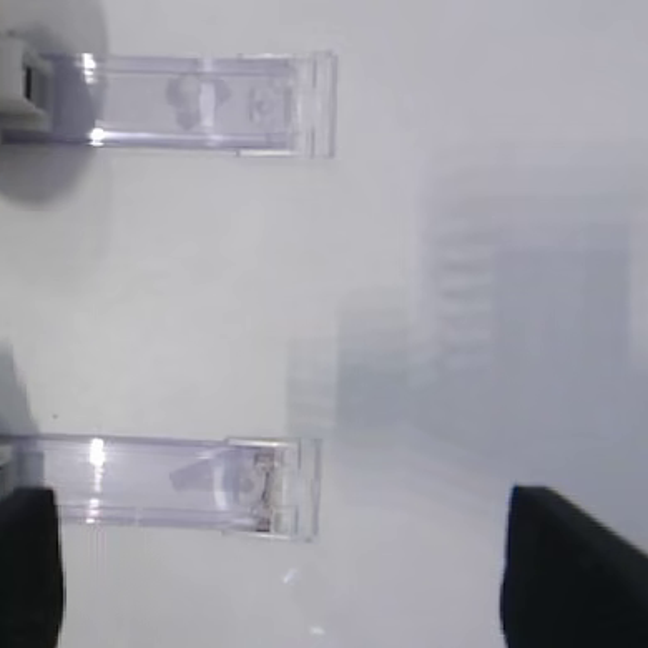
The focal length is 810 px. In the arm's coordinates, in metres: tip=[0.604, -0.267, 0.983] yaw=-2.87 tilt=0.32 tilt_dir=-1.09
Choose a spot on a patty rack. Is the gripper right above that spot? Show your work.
Patty rack: pixel (148, 482)
Where the gripper would land: (312, 406)
Gap right in the picture ~ -0.065 m
Gap up in the picture ~ -0.032 m
Picture right, in the arm's axes = (cos(yaw), sin(yaw)) = (cos(-2.87), sin(-2.87)) = (-0.963, -0.268)
Picture up, in the arm's axes = (-sin(yaw), cos(yaw)) = (0.268, -0.963)
Move = gap right * picture right + gap up * picture up = -0.065 * (-0.963, -0.268) + (-0.032) * (0.268, -0.963) = (0.054, 0.048) m
New position = tip + move = (0.604, -0.267) + (0.054, 0.048) = (0.658, -0.219) m
Length of the move = sqrt(0.054**2 + 0.048**2) = 0.072 m
Lined up (within 0.02 m)? 0.072 >= 0.02, so no
